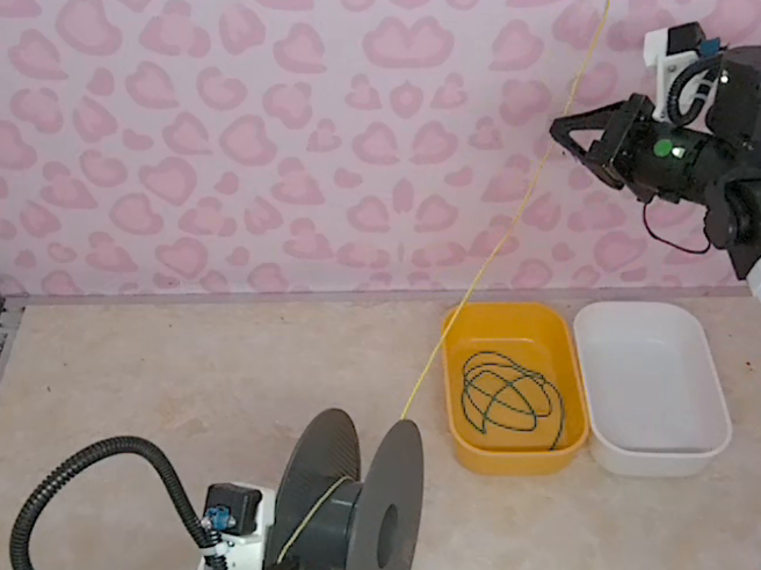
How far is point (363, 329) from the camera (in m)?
1.206
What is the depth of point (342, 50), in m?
0.991
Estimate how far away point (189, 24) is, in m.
0.966
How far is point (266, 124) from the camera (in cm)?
106.0
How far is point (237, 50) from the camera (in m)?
0.989
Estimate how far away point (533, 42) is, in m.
0.987
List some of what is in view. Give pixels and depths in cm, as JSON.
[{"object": "white plastic bin", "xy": [645, 363], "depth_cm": 118.6}, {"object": "yellow plastic bin", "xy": [515, 399], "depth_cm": 111.8}, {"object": "green cable", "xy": [501, 391], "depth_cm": 110.8}]
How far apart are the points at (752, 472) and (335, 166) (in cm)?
63.5
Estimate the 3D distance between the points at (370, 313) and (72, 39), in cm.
50.9
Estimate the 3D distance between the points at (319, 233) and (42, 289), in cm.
41.7
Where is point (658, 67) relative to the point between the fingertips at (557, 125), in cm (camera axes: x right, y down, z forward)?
7.0, -2.9, -7.4
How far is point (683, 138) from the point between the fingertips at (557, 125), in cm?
13.7
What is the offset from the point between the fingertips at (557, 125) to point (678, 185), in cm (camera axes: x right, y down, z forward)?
7.8, 7.9, -10.1
